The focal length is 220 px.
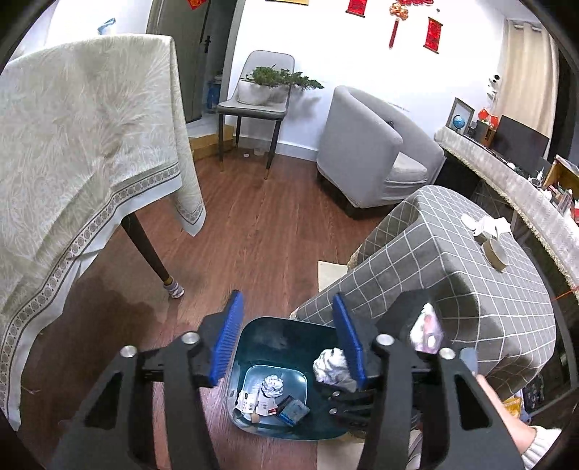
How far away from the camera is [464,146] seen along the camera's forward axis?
110.1 cm

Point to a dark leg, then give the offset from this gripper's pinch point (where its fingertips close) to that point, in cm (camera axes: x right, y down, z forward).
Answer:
[148, 250], offset (-35.9, -0.7, 36.6)

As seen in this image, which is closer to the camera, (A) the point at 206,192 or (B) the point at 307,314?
(B) the point at 307,314

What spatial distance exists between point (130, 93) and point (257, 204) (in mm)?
945

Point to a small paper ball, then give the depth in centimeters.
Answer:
(272,385), 49.5 centimeters

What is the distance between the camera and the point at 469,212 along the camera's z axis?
0.396 metres

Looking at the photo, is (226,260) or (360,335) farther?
(226,260)

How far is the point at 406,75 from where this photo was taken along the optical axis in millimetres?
1150

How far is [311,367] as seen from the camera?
1.757 feet

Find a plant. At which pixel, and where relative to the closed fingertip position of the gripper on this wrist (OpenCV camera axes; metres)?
(269, 76), offset (-0.098, -0.934, 0.857)

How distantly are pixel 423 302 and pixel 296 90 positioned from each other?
166.7cm

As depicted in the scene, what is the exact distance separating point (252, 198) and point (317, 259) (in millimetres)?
497

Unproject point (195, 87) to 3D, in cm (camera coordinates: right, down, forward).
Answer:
(-104.1, -171.6, 191.5)

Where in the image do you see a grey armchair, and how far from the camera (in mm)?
(373,156), 940 mm

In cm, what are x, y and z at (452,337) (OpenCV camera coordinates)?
(22.5, 13.4, 21.8)

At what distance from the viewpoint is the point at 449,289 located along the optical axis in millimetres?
231

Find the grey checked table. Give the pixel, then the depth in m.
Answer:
(452, 275), 0.225 m

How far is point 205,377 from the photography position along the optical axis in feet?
0.218

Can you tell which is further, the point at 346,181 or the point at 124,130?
the point at 346,181

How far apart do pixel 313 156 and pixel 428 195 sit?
144.1 cm

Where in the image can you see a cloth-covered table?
(80, 152)

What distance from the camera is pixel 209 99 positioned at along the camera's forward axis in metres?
2.297

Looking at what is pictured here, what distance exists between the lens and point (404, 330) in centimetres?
12.9
